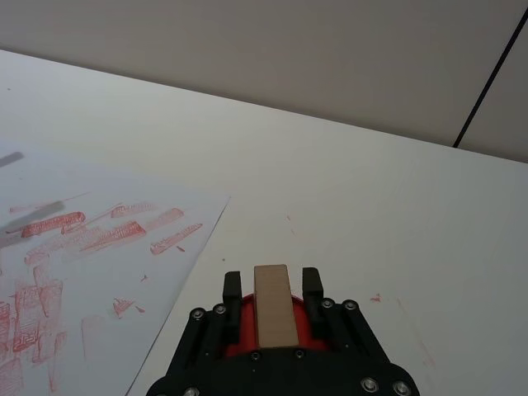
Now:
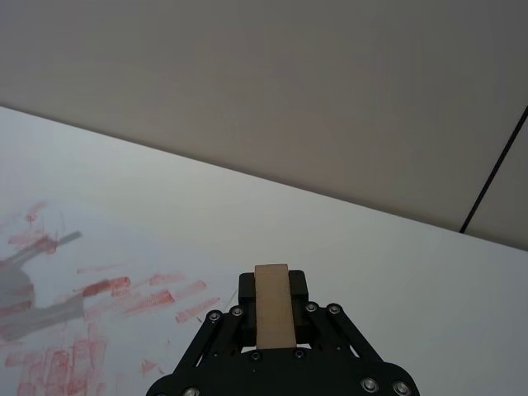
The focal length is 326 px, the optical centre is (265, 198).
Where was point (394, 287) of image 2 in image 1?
[398, 198]
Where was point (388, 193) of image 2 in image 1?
[376, 108]
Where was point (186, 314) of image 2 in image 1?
[163, 245]
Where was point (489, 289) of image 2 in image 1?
[493, 194]
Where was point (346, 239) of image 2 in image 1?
[338, 155]
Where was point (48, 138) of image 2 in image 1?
out of view
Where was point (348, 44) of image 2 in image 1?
out of view
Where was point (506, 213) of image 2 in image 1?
[500, 119]
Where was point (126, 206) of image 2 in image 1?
[71, 135]
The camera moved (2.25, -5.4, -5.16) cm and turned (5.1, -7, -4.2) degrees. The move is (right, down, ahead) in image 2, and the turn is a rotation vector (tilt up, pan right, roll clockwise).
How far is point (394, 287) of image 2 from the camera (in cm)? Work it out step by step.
Match in image 1: (398, 198)
Lens distortion: small
Without the rotation = (398, 198) rotated by (-5.1, 7, 4.2) degrees = (447, 240)
Parallax in x = 447 − 394 = 53 px
Pixels from centre = 447 − 265 = 182 px
Depth = (focal length × move right − pixels from centre × move ahead) ÷ parallax = (326 × 2.25 − 182 × (-5.16)) ÷ 53 = (733.5 − (-939.12)) ÷ 53 = 1672.62 ÷ 53 = 31.6 cm
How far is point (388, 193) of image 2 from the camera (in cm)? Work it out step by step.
Match in image 1: (376, 108)
Lens distortion: small
Without the rotation = (376, 108) rotated by (-5.1, 7, 4.2) degrees = (425, 145)
Parallax in y = 145 − 193 = -48 px
Pixels from centre = 145 − 198 = -53 px
Depth = (focal length × move down − pixels from centre × move ahead) ÷ parallax = (326 × (-5.4) − (-53) × (-5.16)) ÷ (-48) = (-1760.4 − 273.48) ÷ (-48) = -2033.88 ÷ (-48) = 42.4 cm
